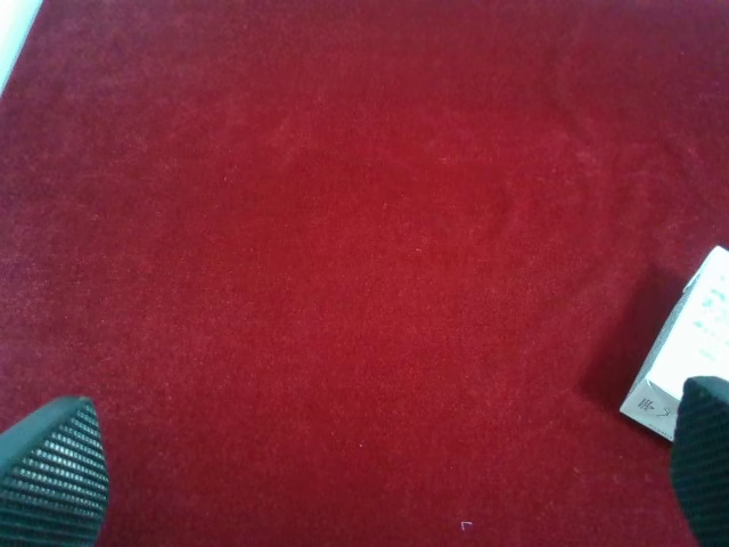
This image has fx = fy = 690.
Q: Gripper aimed at the red cloth at pixel 355,256, within 40 mm?
A: No.
Q: Project the fingertip-to-red cloth at pixel 355,256 vector onto the approach axis: how long is it? Tell me briefly.
A: 313 mm along the approach axis.
